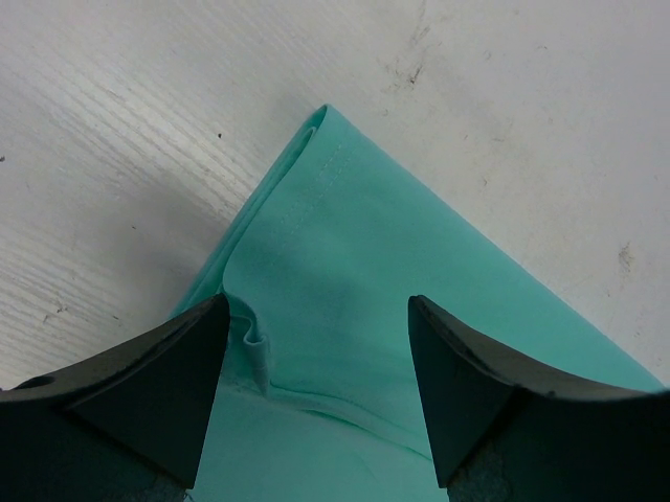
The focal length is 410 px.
**Question:** What distance along the pointing axis separates the jaws from the cloth at x=338, y=235 in meters? Round it. Return JSON.
**Answer:** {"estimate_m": 0.04}

